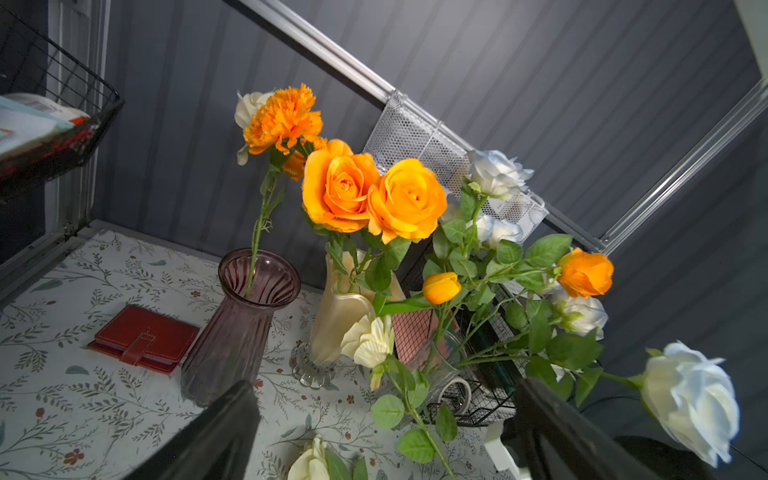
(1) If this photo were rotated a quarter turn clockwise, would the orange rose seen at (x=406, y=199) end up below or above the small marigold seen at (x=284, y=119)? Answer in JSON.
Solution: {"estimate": "below"}
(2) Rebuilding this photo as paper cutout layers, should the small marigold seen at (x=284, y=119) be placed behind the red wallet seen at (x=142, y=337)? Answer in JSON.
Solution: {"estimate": "no"}
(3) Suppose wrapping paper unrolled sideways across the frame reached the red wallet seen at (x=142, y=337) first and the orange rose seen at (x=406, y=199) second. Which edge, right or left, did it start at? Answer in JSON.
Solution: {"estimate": "left"}
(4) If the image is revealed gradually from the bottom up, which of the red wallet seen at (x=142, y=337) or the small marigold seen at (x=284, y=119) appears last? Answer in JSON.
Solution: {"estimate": "the small marigold"}
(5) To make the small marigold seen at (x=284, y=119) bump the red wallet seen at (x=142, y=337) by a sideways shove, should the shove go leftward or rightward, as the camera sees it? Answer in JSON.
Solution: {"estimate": "leftward"}
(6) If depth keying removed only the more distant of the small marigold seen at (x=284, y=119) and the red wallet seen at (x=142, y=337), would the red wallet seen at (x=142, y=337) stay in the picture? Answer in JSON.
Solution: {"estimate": "no"}
